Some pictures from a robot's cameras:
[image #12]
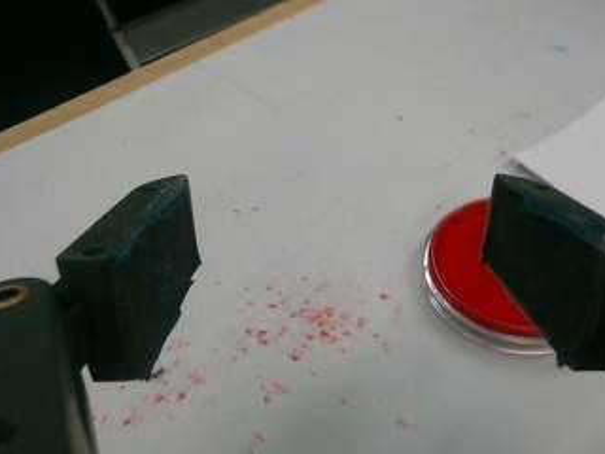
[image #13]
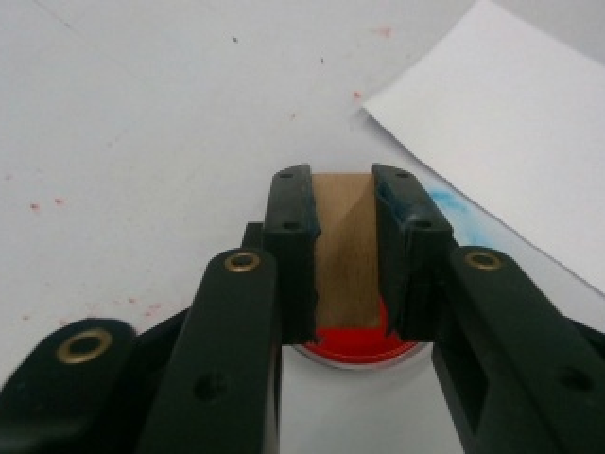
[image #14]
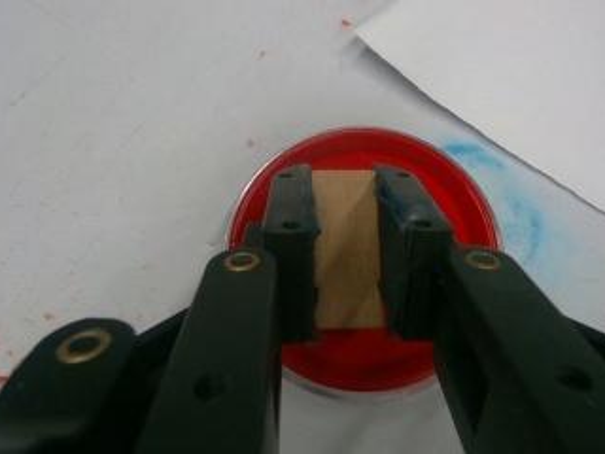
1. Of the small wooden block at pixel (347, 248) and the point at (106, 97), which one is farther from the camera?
point at (106, 97)
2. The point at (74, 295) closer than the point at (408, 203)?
No
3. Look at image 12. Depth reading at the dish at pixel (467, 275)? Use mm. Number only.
178
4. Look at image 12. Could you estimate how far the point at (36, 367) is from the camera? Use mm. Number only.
55
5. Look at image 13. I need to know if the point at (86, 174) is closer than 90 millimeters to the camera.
No
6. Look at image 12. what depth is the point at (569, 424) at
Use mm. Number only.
143
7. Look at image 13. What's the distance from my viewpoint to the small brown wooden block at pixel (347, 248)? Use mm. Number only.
99
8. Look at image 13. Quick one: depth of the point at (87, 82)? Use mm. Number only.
223
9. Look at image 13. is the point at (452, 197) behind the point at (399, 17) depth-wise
No
